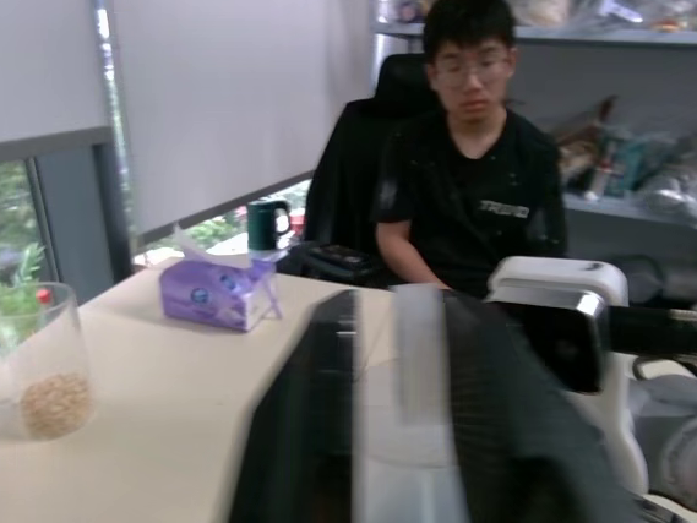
Query: I want to know how far the person located at (484, 183) is from the camera. (in centimeters)
Result: 101.0 centimeters.
Query: depth check: the surface at (493, 50) beyond the white plunger located at (421, 365)?
Result: yes
Query: Give the 3D distance separating the white plunger located at (421, 365) and the person located at (484, 183). (in centimeters)
Result: About 97.7 centimeters.
Query: At what distance from the camera does the surface at (654, 142) appear? (in centimeters)
Result: I'd estimate 137.7 centimeters.
Query: Which is at a greater distance from the camera, the surface at (195, 287) or the surface at (665, 459)?
Result: Probably the surface at (195, 287).
